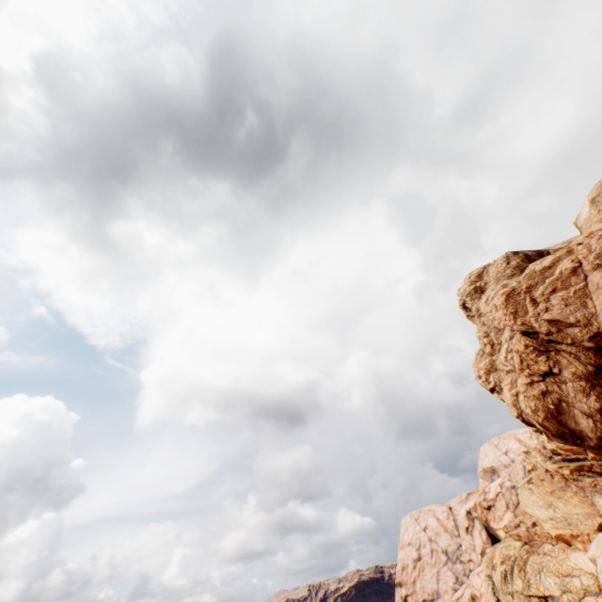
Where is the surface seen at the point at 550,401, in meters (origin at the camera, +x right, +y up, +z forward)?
(16.36, -6.56, 19.72)

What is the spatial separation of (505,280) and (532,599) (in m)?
63.1

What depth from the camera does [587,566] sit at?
169 feet

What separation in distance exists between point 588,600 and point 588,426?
5678 centimetres

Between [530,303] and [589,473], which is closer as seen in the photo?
[530,303]

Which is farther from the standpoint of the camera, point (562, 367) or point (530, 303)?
point (530, 303)

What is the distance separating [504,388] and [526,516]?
6986 centimetres

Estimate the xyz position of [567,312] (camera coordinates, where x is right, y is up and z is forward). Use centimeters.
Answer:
(1628, -72, 1838)

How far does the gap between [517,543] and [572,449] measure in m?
29.5

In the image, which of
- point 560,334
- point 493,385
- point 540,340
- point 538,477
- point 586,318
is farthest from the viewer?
point 538,477

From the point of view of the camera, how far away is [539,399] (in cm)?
2022

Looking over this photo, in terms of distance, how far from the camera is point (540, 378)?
2017 cm

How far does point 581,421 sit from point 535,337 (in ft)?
17.9

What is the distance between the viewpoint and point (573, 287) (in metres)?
18.7

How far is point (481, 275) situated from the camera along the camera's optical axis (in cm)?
3481

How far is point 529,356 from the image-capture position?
2073 cm

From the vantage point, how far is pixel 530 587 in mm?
55062

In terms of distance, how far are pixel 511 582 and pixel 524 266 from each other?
6648 centimetres

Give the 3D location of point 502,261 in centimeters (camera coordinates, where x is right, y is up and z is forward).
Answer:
(2202, 426, 3284)

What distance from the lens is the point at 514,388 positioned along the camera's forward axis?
73.5 ft

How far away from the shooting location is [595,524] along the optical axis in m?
49.9

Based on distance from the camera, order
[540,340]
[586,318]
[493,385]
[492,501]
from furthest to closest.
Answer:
[492,501] > [493,385] > [540,340] > [586,318]

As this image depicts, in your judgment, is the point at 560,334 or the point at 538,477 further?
the point at 538,477
